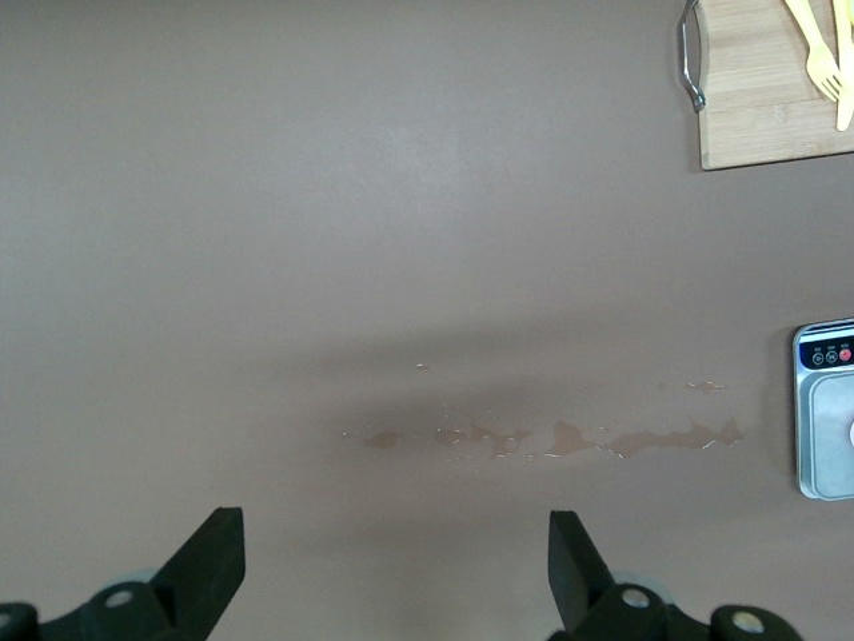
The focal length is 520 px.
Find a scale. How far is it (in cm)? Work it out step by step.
Position in the image: (822, 353)
Endpoints: (823, 323), (823, 498)
Size in pixels = 498 - 323 = 175 px
Real size ≈ 19.3 cm
Distance from the camera = focal length * real size / size in pixels = 520 * 19.3 / 175 = 57.3 cm
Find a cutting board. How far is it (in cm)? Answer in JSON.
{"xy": [766, 114], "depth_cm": 51.7}
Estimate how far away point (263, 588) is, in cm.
61.6
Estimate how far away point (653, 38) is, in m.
0.514
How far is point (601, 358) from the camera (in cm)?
57.1
